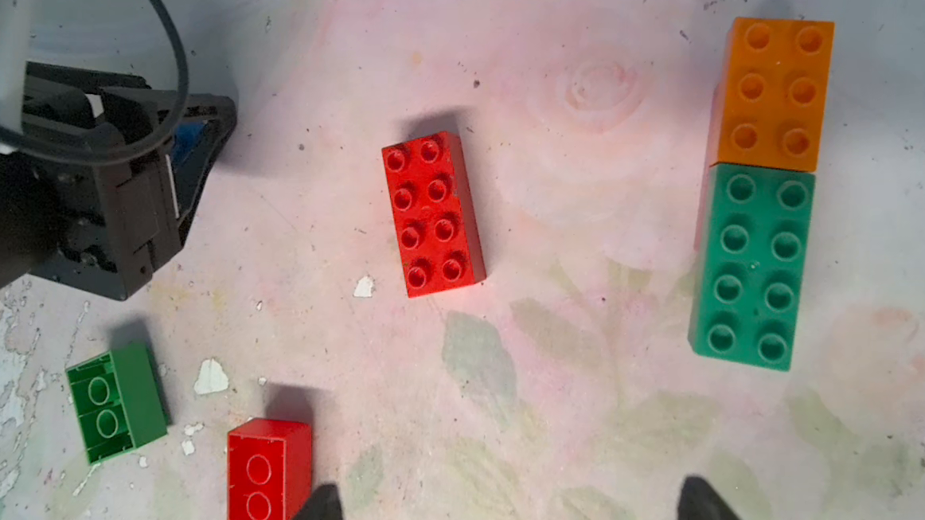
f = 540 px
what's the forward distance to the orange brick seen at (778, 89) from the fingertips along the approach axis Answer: 4.7 inches
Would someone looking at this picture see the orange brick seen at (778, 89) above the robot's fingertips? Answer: yes
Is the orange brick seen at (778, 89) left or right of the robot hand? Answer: right
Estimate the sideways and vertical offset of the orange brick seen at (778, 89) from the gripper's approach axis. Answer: 3.8 inches right / 1.4 inches up
